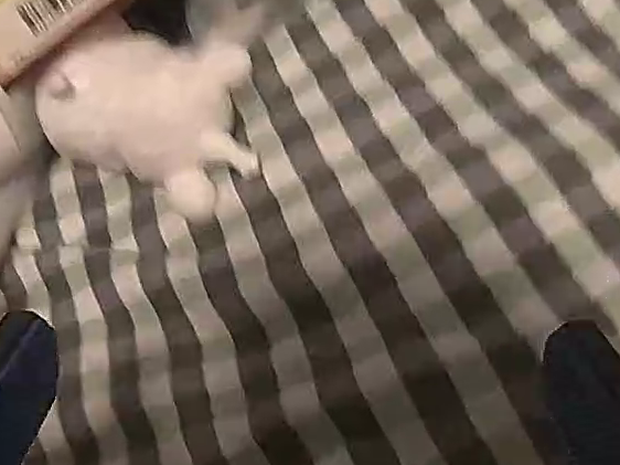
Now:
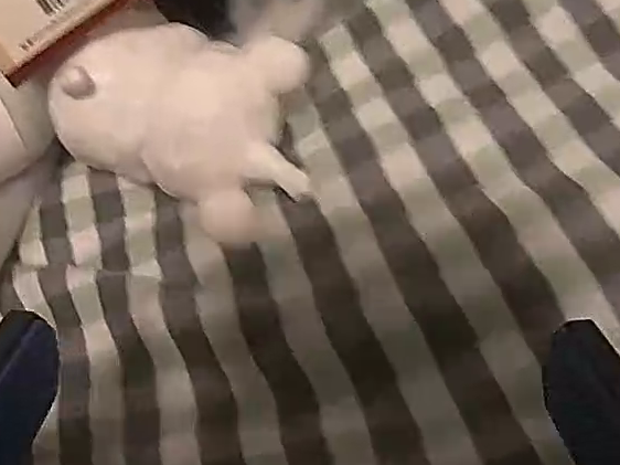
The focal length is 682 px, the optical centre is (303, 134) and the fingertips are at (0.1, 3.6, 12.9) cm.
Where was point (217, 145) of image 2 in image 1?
[179, 135]
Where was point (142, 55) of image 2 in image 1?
[114, 63]
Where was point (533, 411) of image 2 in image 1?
[443, 335]
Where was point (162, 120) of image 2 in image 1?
[133, 117]
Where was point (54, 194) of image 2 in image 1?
[44, 188]
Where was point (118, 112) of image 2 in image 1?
[96, 112]
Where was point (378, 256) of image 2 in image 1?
[315, 220]
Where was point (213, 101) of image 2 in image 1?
[174, 98]
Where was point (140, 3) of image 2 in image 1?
[111, 18]
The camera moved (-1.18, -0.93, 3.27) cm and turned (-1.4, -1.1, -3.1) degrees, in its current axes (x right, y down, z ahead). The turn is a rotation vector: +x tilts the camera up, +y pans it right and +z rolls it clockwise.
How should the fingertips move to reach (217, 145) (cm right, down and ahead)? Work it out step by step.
Match in image 1: (179, 135)
Lens distortion: small
Without the rotation = (179, 135) rotated by (1.4, 1.1, 3.1) degrees = (193, 112)
Shift in y = 112 − 145 = -33 px
Pixels from centre = 112 − 134 = -22 px
Depth = (focal length × move down − pixels from centre × move ahead) / shift = (682 × (-0.93) − (-22) × 3.27) / (-33) = (-634.26 − (-71.94)) / (-33) = -562.32 / (-33) = 17.0 cm
Right of the camera = (x − centre x) × depth / focal length = (217 − 303) × 17.0 / 682 = -2.1 cm
Down from the camera = (y − centre y) × depth / focal length = (145 − 134) × 17.0 / 682 = 0.3 cm
Offset = (right, down, depth) − fingertips = (-2.1, 0.3, 17.0) − (0.1, 3.6, 12.9) = (-2.2, -3.3, 4.1) cm
Is that point where the fingertips would close? no
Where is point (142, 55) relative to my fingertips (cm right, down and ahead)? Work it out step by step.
Match in image 1: (114, 63)
Lens distortion: too large to triangulate
Estimated depth ≈ 17.4 cm
Right of the camera = (x − centre x) × depth / focal length = (142 − 303) × 17.4 / 682 = -4.1 cm
Down from the camera = (y − centre y) × depth / focal length = (55 − 134) × 17.4 / 682 = -2.0 cm
Offset = (right, down, depth) − fingertips = (-4.1, -2.0, 17.4) − (0.1, 3.6, 12.9) = (-4.2, -5.6, 4.5) cm
Is that point where the fingertips would close? no
